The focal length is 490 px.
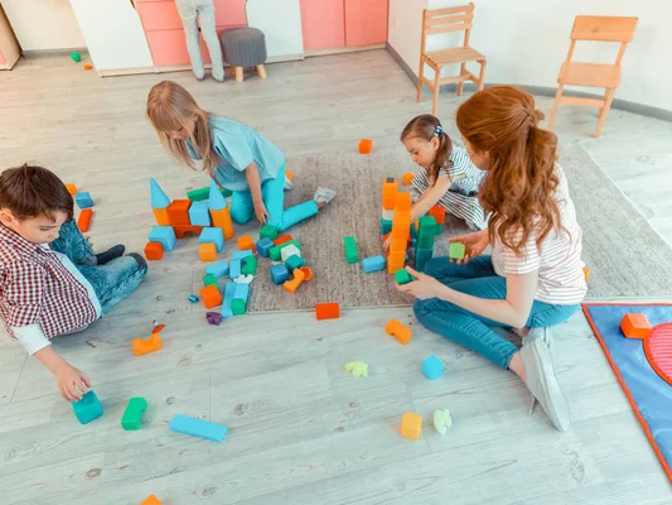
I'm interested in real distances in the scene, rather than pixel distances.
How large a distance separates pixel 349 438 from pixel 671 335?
125 cm

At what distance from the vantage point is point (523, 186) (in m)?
1.22

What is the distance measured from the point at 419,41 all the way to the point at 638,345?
2527 millimetres

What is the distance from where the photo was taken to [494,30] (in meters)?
3.26

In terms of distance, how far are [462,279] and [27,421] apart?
1624mm

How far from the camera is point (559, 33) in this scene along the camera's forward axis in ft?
10.4

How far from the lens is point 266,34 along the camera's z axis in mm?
3911

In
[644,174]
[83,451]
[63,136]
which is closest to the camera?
[83,451]

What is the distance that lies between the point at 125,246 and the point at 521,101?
1.85 meters

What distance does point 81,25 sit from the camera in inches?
147

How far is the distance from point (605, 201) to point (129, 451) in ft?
7.79

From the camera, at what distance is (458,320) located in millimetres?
1742

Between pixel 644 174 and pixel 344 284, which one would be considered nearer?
pixel 344 284

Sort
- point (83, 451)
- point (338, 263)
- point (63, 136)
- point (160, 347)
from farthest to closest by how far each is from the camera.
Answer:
point (63, 136), point (338, 263), point (160, 347), point (83, 451)

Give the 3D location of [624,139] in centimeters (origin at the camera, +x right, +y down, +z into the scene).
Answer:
(176, -69, 293)

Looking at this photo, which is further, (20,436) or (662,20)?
(662,20)

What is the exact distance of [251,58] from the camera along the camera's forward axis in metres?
3.70

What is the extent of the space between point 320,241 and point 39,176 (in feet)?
3.83

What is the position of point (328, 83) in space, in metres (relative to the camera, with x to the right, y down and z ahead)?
(-0.06, -1.29, 3.73)

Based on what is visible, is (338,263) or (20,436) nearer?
(20,436)

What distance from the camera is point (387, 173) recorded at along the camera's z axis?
8.89 ft

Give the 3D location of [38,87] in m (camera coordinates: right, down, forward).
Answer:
(-2.35, -1.30, 3.88)

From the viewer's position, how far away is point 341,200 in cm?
253
